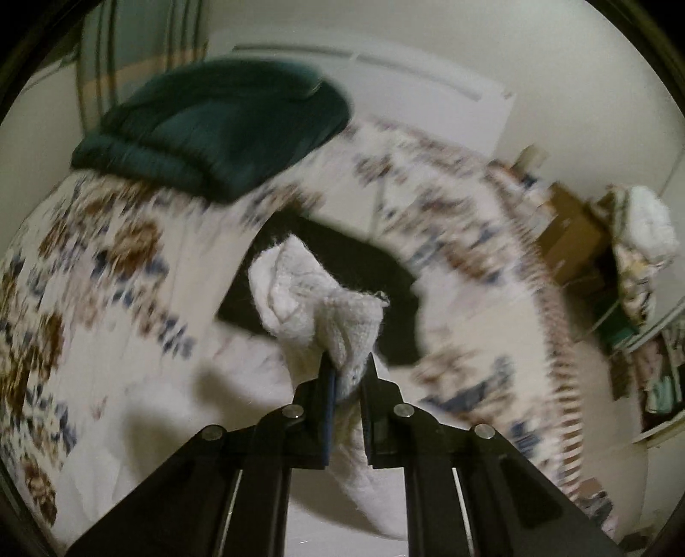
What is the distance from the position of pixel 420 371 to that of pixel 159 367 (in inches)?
16.64

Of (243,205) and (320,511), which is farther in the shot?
(243,205)

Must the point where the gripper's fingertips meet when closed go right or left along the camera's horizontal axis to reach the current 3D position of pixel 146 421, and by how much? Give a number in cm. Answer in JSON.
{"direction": "left", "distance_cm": 28.6}

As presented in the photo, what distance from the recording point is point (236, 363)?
360 mm

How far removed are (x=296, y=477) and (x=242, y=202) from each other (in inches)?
22.03

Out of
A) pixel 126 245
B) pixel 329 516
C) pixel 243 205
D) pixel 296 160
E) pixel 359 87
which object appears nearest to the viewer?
pixel 329 516

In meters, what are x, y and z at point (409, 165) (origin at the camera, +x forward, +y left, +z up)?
(0.864, -0.245, 0.453)

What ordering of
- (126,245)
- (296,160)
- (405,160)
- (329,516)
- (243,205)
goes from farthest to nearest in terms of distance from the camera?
(405,160)
(296,160)
(243,205)
(126,245)
(329,516)

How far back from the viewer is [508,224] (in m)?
0.79

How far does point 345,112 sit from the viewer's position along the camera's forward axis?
0.84m

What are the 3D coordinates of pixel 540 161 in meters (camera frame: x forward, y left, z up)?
(1.147, -1.242, 0.799)

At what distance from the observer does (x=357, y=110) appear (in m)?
1.21

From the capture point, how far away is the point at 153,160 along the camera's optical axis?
0.51 metres

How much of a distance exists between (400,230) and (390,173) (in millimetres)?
293

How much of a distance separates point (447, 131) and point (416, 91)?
28.8 cm

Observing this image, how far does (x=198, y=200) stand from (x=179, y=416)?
476 mm

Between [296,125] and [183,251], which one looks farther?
[296,125]

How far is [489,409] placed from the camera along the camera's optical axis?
1.255 ft

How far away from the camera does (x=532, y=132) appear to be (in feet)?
3.56

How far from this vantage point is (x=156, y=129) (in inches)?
19.56

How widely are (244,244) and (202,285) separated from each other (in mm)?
122

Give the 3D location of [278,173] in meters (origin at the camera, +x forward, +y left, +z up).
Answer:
(0.634, 0.168, 0.306)

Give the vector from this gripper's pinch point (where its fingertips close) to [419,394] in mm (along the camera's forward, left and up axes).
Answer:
(254, -124, -134)

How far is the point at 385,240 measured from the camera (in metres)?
0.58

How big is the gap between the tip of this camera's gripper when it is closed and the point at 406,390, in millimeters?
303

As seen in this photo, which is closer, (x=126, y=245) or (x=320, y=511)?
(x=320, y=511)

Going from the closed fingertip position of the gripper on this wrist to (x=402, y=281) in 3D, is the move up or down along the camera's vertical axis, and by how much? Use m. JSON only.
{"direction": "up", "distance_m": 0.049}
